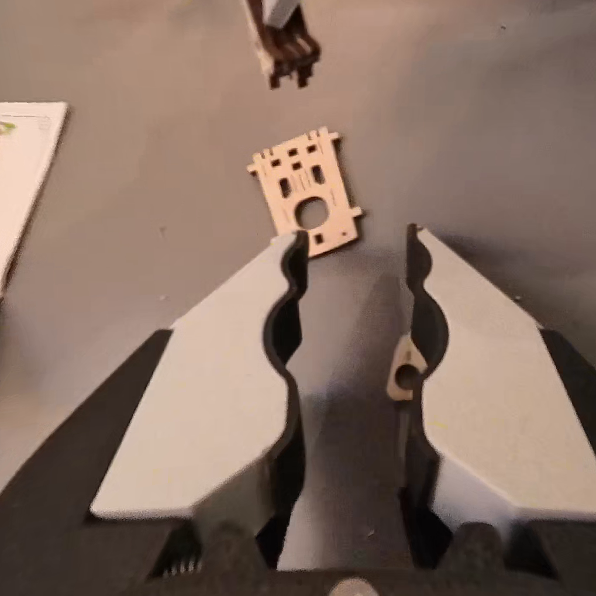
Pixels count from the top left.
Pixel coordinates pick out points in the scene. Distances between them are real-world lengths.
From the spot at pixel x=513, y=332, how far is the spot at pixel x=259, y=382?
Answer:
Around 50 millimeters, point to point.
distance from camera to the spot at pixel x=292, y=252?
Answer:
It's 122 millimeters away.
depth of the spot at pixel x=513, y=332
Answer:
I'd estimate 88 millimeters.
depth from camera for the spot at pixel x=473, y=491
Answer:
64 millimeters, roughly.
Ranking the spot at pixel x=259, y=382 and the spot at pixel x=268, y=582 by distance from the camera, which comes out farther?
Answer:
The more distant is the spot at pixel x=259, y=382.
Which has the larger distance to the camera, the spot at pixel x=450, y=217 or the spot at pixel x=216, y=361?
Answer:
Farther: the spot at pixel x=450, y=217
